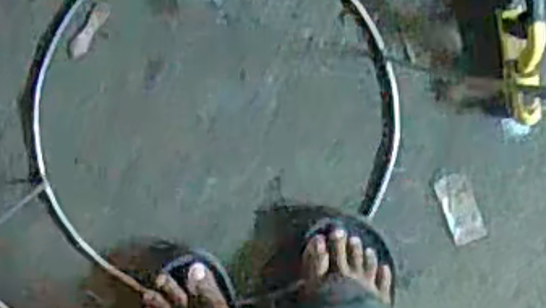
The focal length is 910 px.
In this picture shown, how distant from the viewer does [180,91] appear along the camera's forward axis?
3.399 feet

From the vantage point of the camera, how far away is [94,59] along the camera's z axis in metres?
1.03

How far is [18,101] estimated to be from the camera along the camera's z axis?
1033mm

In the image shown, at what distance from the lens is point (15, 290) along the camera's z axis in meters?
1.05

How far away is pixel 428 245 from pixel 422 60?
21.1 centimetres

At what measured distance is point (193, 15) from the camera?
1022 millimetres

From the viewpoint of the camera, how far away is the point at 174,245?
3.428 ft

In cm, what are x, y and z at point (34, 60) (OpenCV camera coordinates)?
(-27.0, -10.6, 102.7)

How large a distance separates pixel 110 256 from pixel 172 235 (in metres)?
0.08

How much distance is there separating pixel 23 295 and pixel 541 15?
651 mm

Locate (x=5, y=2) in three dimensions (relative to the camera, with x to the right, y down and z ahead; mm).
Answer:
(-299, -169, 1013)

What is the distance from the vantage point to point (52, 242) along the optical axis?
41.21 inches

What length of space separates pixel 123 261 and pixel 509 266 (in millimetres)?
450

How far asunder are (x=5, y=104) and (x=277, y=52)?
0.32m

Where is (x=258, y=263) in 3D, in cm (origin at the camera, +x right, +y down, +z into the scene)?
(-1.7, 12.6, 104.0)

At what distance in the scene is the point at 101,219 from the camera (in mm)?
1046

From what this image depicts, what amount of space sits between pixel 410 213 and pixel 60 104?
1.376 ft

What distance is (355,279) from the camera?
1015 millimetres
